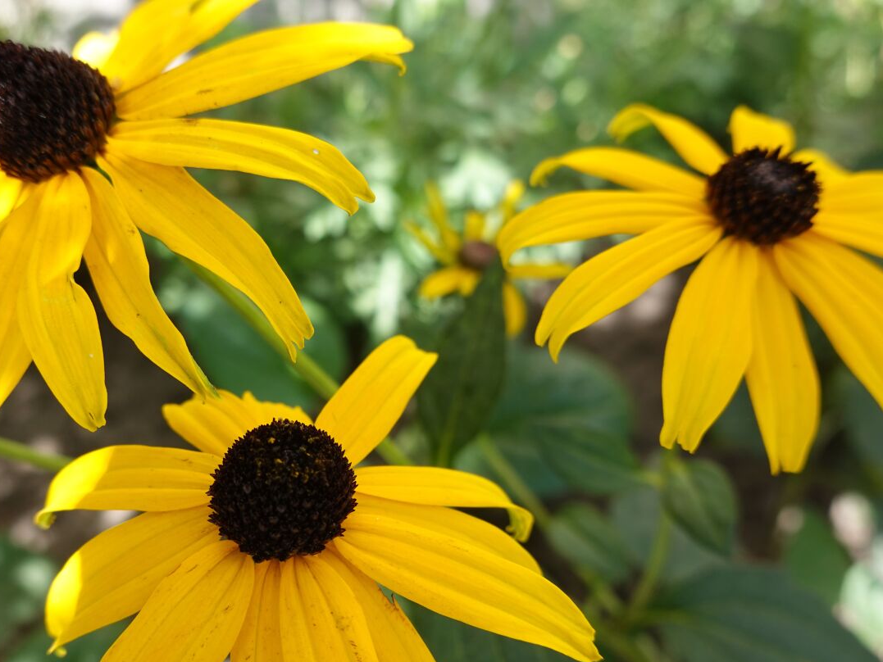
Can you tell me whether the flower center disc at (283, 491) or the yellow flower at (755, 274) is closer to the camera?
Answer: the flower center disc
Identify whichever of the yellow petal at (260, 67) and the green leaf at (465, 370) lies farther from the camera.
Answer: the green leaf
How far does point (687, 340) lie from the point of view of this shot? Roughly is fine. Spell it out.
Answer: twelve centimetres
